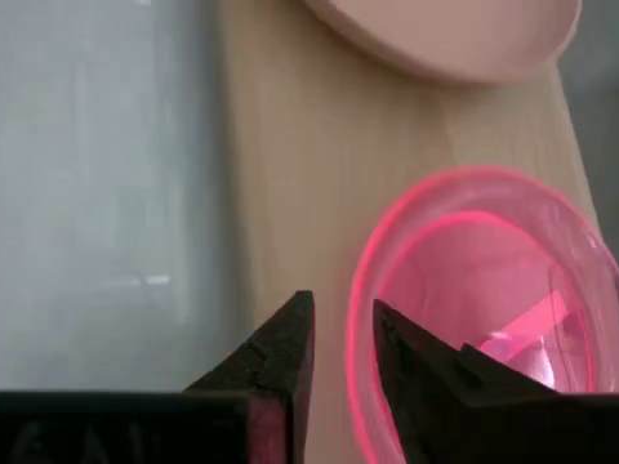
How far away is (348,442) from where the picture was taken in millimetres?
144

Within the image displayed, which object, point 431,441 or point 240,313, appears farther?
point 240,313

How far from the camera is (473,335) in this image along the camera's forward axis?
17.3 centimetres

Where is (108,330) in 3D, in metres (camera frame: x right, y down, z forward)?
(-0.079, 0.039, 0.161)

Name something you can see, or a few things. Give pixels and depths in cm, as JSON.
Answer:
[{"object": "shelf", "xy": [310, 168], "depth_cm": 16.2}, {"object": "hot pink plate", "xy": [502, 311], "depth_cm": 18.1}]

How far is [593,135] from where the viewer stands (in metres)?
1.783

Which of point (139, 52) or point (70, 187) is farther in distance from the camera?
point (139, 52)

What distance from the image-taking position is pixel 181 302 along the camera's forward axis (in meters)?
0.175

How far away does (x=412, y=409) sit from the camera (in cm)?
7.8

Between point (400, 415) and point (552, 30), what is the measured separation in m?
0.219

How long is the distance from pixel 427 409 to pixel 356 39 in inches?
5.61

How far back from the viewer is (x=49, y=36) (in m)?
0.177

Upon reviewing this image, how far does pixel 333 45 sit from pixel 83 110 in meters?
0.110

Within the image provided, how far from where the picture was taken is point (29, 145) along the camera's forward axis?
0.164m

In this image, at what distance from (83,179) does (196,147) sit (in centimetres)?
5.0

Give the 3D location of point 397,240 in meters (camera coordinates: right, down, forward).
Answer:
(0.035, 0.003, 0.168)

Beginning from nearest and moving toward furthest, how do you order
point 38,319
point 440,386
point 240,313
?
point 440,386, point 38,319, point 240,313

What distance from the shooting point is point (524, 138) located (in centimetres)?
21.2
